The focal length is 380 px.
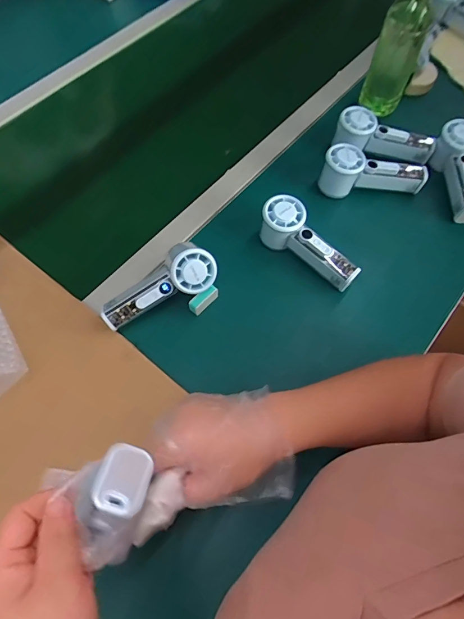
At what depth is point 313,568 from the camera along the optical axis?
249mm

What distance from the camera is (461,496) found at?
0.748ft

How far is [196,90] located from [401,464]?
4.018ft

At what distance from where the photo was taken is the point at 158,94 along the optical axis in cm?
123.1

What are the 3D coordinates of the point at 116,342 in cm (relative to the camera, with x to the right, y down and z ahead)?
(-14.4, 4.1, 47.0)

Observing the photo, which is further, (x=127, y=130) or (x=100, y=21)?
(x=127, y=130)

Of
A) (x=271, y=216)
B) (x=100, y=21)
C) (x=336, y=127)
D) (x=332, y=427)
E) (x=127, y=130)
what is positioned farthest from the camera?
(x=127, y=130)

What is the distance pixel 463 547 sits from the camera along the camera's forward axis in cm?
21.0

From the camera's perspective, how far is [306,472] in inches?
14.50

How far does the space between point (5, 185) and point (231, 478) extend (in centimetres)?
131.0

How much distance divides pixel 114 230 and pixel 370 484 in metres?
1.489

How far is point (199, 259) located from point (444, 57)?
28.52 inches

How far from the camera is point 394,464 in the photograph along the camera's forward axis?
0.900 ft

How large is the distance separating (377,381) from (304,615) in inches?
8.46

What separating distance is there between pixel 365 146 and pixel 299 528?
54.7 centimetres

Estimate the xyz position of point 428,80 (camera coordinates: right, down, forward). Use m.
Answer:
(0.348, -0.407, 0.674)

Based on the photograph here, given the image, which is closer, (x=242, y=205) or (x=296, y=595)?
(x=296, y=595)

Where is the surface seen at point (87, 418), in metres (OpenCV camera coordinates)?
(-0.175, 0.132, 0.460)

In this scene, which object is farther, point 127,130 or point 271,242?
point 127,130

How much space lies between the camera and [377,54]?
1.983 feet

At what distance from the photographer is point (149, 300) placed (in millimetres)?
467

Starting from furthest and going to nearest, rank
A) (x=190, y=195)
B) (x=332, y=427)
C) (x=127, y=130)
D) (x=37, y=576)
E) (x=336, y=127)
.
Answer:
(x=190, y=195) → (x=127, y=130) → (x=336, y=127) → (x=332, y=427) → (x=37, y=576)

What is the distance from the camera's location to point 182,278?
46.2 cm
